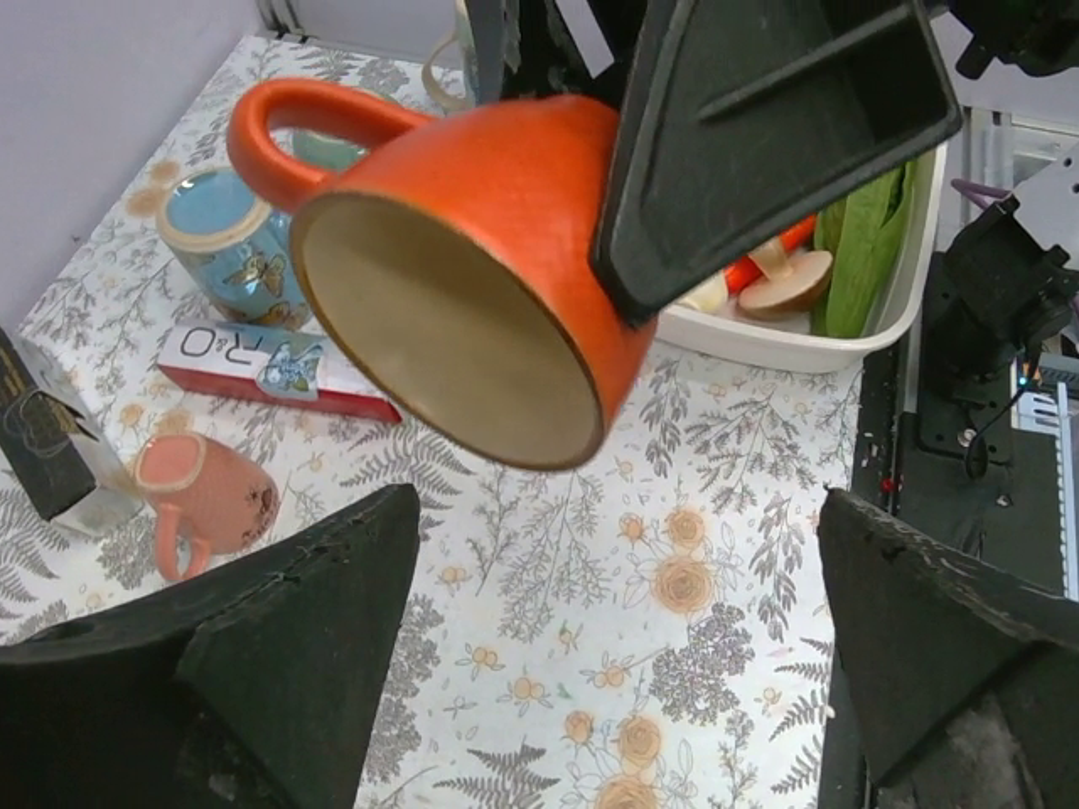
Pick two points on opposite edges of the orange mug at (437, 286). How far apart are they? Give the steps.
Actual size: about 5.7 cm
Edges: (429, 424), (448, 118)
Apparent size = sqrt((448 - 429)^2 + (424 - 118)^2) = 307 px
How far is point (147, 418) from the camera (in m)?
0.57
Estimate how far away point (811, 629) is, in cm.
49.5
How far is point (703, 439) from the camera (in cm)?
56.4
